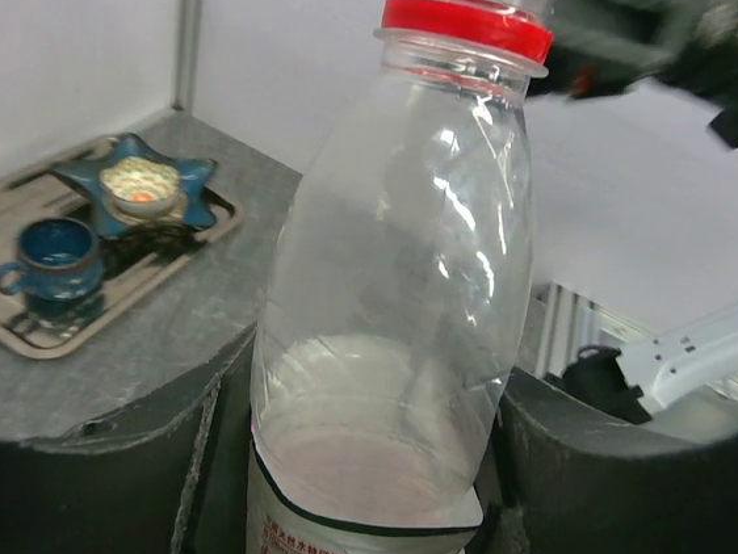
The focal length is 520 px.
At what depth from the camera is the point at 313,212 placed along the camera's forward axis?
0.091m

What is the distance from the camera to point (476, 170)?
87 millimetres

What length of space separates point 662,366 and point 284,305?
52.6cm

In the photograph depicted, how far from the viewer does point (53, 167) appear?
63.9cm

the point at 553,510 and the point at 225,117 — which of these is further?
the point at 225,117

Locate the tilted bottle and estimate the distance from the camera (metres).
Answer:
[395,277], 0.086 metres

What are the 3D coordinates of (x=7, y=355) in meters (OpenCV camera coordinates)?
(-0.360, 0.078, 0.504)

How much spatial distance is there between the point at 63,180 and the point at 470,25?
69.2 cm

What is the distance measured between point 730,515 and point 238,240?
0.708m

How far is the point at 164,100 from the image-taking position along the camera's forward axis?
2.932 ft

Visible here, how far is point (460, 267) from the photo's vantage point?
3.40 inches

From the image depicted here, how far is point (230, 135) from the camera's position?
36.84 inches

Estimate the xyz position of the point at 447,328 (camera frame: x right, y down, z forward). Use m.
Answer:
(0.013, 0.009, 0.088)

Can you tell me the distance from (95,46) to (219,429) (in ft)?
2.551

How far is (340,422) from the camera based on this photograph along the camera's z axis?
0.293 ft

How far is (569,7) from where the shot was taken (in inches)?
7.96

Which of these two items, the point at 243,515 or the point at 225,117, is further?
the point at 225,117

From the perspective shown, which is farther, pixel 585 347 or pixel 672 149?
pixel 585 347
